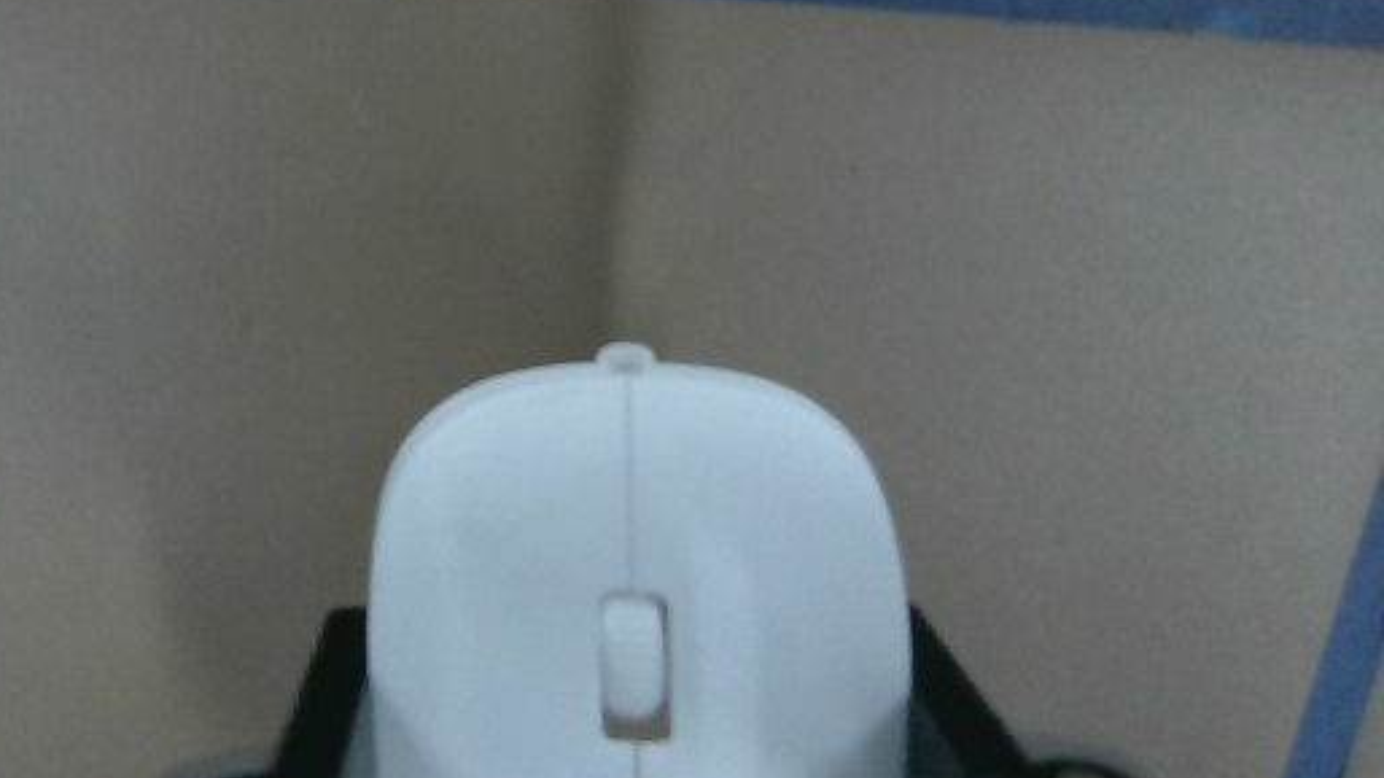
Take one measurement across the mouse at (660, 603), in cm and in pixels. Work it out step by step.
Physical size ≈ 5.4 cm
Edge pixels: (370, 603), (906, 603)
Size in the image = 906 - 370 = 536 px
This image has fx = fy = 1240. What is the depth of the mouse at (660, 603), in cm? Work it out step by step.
Depth = focal length · physical size / size in the image = 1240 · 5.4 / 536 = 12.5 cm
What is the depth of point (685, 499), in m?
0.124
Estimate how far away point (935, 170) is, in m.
0.167
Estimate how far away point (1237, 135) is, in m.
0.166
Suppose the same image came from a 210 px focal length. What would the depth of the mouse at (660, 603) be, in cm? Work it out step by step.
Depth = focal length · physical size / size in the image = 210 · 5.4 / 536 = 2.1 cm
